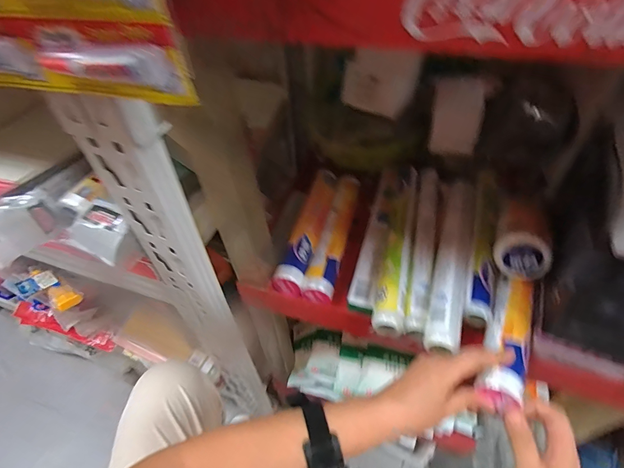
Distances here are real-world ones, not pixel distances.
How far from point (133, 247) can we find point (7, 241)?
0.15m

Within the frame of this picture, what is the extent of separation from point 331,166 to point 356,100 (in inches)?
4.64

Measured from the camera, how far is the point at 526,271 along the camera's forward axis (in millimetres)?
441

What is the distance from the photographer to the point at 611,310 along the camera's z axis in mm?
346

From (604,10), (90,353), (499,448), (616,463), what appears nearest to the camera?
(604,10)

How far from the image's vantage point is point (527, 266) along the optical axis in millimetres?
440

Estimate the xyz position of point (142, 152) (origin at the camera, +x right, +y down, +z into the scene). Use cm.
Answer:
(-15.9, -7.6, 32.7)

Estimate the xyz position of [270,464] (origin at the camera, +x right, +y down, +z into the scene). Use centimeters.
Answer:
(-4.0, 21.8, 33.2)

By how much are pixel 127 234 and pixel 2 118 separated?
40.7 centimetres

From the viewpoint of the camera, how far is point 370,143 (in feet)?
2.08

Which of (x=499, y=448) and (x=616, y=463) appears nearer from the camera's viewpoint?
(x=499, y=448)

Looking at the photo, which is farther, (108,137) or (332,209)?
(332,209)

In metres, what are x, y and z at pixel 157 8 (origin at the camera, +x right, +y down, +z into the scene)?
(-0.085, -0.125, 0.194)

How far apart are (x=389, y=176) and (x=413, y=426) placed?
41.8 centimetres

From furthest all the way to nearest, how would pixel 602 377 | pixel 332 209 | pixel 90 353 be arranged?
1. pixel 90 353
2. pixel 332 209
3. pixel 602 377

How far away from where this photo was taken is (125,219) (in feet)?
1.35

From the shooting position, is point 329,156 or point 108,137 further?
point 329,156

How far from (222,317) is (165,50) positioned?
447mm

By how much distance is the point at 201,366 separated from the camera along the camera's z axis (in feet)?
2.48

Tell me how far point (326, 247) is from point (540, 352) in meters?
0.30

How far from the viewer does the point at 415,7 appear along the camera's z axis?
0.20 m

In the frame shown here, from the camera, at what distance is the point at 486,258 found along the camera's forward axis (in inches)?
18.77

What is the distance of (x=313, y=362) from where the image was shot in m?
0.74
